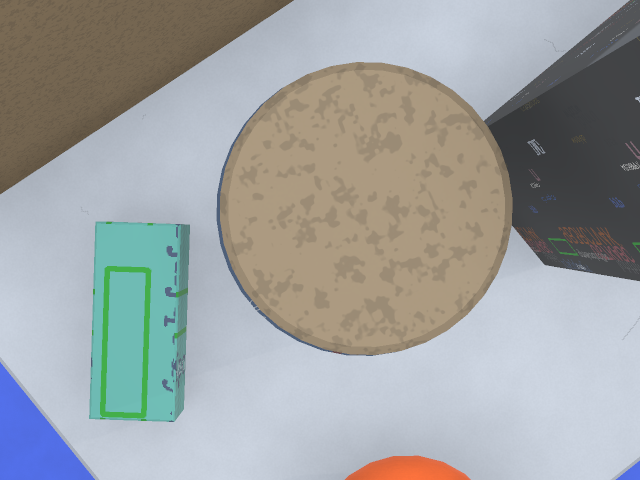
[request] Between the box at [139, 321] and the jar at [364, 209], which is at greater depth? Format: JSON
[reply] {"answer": "box"}
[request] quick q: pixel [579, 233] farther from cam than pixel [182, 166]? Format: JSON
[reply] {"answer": false}
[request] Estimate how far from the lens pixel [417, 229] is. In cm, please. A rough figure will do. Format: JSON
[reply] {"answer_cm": 20}
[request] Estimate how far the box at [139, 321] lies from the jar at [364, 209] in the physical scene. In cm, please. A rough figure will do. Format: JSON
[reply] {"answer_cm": 15}
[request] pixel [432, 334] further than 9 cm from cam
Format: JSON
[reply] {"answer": true}
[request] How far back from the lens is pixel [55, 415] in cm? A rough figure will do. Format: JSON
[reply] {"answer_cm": 35}
